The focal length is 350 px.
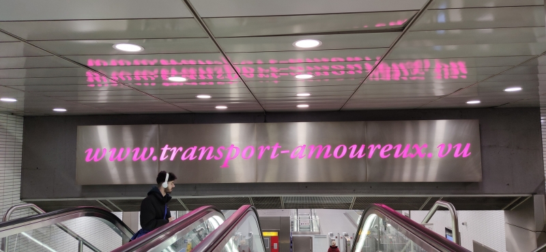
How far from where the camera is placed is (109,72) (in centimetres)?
330

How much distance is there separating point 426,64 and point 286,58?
1295 millimetres

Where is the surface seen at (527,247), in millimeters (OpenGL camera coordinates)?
(4338, -2073, -6012)

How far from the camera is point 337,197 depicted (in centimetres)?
646

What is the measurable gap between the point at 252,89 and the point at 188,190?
309cm

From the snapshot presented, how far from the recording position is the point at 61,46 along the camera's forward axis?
2.47 m

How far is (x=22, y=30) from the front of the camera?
2145 millimetres

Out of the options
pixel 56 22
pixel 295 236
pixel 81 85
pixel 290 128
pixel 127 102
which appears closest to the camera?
pixel 56 22

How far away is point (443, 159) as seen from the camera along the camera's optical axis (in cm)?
600

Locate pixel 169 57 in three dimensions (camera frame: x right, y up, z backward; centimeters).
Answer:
(-82, 54, -279)

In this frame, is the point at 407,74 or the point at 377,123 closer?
the point at 407,74

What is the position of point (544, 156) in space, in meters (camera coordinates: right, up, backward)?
(4.69, -0.52, -6.09)

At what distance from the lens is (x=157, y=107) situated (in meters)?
5.77

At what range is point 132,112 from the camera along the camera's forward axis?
6391mm

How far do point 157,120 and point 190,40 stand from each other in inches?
181

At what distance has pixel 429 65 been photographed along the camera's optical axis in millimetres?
3209

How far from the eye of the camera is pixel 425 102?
219 inches

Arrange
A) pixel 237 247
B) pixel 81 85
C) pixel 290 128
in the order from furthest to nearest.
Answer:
pixel 290 128
pixel 81 85
pixel 237 247

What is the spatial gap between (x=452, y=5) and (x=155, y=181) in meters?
5.57

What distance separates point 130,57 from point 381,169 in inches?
184

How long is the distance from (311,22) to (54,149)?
6392mm

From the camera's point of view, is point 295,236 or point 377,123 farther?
point 295,236

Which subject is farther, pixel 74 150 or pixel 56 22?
pixel 74 150
